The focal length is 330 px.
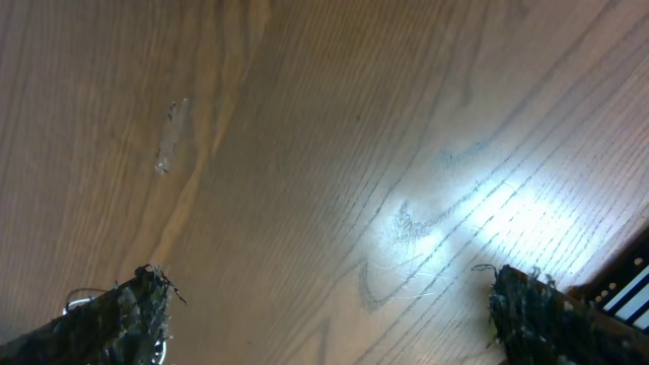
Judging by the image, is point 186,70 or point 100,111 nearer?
point 186,70

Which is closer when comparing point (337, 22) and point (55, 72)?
point (337, 22)

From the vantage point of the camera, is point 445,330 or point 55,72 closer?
point 55,72

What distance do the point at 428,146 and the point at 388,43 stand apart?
0.306 ft

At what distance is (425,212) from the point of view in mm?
309

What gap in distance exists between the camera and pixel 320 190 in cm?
31.3

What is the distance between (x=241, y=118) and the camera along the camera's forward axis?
29.9cm

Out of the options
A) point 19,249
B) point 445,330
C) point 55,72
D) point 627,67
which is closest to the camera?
point 627,67

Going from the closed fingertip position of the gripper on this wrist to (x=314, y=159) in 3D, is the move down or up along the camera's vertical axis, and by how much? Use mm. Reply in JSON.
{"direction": "up", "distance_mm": 55}

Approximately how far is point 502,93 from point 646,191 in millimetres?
155

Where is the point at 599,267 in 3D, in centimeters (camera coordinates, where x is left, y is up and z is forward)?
(-26.3, -8.1, 30.8)

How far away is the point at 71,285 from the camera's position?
0.387m

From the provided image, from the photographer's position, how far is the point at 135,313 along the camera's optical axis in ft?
0.265

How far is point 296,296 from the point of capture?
356 millimetres

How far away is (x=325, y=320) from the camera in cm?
36.3

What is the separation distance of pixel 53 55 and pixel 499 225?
44.1cm

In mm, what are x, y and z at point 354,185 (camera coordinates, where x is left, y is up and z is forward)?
(-31, -4, 308)

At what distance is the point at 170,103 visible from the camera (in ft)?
0.990

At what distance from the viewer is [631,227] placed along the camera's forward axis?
0.961 feet

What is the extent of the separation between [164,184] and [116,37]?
5.46 inches

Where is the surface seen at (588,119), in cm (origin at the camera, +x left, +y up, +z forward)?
(-21.9, 5.1, 26.7)

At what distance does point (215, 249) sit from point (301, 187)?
0.120 meters

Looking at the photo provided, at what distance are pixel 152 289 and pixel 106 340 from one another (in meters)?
0.018

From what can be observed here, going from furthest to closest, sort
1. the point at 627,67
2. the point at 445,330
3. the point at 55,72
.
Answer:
the point at 445,330, the point at 55,72, the point at 627,67

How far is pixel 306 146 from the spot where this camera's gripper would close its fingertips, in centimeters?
21.7

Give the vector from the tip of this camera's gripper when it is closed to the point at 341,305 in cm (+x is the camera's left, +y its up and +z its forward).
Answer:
(-2.1, -9.9, 25.9)

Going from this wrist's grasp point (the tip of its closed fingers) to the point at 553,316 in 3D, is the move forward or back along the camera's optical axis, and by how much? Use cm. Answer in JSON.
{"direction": "back", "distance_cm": 2.4}
